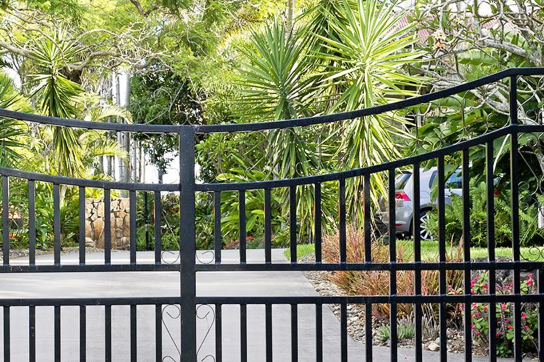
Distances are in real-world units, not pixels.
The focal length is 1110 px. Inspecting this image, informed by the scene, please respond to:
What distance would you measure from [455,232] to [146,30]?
6.90 m

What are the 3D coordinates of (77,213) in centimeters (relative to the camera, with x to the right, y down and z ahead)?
(-317, 53, 1782)

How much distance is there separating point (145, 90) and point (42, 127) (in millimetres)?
6011

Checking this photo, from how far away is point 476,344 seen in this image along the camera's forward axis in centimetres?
1034

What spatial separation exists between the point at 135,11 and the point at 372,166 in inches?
577

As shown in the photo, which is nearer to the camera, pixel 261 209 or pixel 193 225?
pixel 193 225

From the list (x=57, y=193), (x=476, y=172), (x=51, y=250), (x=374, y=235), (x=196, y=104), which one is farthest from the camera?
(x=196, y=104)

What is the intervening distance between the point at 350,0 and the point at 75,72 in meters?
9.41

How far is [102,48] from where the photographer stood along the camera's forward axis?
18.5 meters

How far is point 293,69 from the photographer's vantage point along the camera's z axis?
1287 centimetres

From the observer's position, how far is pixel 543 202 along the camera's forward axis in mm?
6653

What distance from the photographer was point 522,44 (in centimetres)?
996

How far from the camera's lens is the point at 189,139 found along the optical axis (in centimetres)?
647

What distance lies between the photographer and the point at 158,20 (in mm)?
18784

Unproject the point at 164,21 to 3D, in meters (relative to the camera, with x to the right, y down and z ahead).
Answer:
(-1.86, -2.76, 19.04)

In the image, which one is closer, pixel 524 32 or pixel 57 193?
pixel 57 193

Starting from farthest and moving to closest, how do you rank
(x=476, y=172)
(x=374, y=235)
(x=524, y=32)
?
(x=374, y=235), (x=476, y=172), (x=524, y=32)

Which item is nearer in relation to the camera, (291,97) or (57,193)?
(57,193)

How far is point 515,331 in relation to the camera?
647 centimetres

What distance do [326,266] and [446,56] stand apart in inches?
185

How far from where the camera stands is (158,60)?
20.2 m

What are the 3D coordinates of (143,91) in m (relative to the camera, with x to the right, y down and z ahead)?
(-2.87, -1.99, 24.51)

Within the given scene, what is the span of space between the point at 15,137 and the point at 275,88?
12.2 ft
